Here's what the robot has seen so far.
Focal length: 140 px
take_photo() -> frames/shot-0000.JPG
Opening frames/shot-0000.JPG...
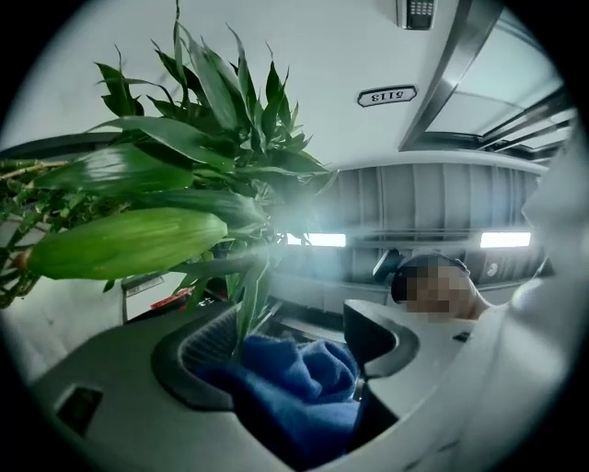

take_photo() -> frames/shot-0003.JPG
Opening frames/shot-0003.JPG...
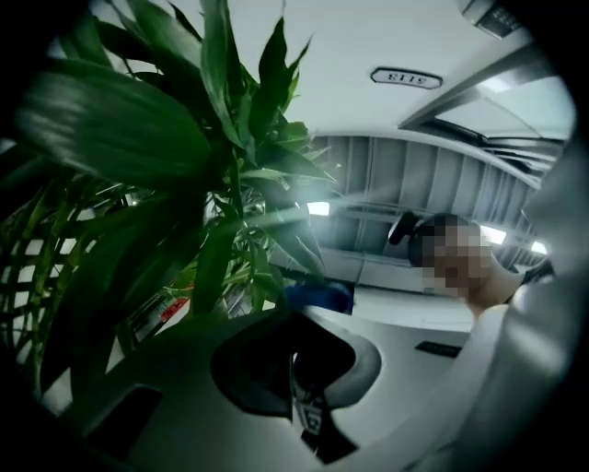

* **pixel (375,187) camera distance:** 1.7 meters.
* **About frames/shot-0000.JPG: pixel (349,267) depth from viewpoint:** 2.2 meters.
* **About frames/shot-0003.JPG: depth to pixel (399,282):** 1.9 meters.
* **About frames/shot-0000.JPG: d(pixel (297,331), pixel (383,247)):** 2.1 meters.
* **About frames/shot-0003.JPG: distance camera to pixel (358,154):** 1.6 meters.
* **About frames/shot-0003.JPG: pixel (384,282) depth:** 2.0 meters.
